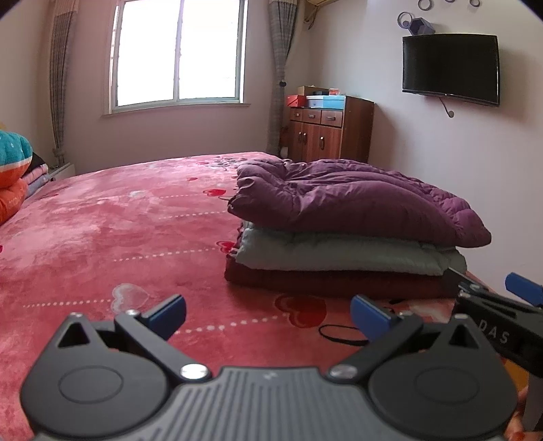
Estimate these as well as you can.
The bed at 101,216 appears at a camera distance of 25 inches.
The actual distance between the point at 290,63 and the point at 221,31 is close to 31 inches.
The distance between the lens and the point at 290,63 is 87 inches.
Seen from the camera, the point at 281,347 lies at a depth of 12 inches.
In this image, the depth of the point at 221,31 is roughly 78 inches.
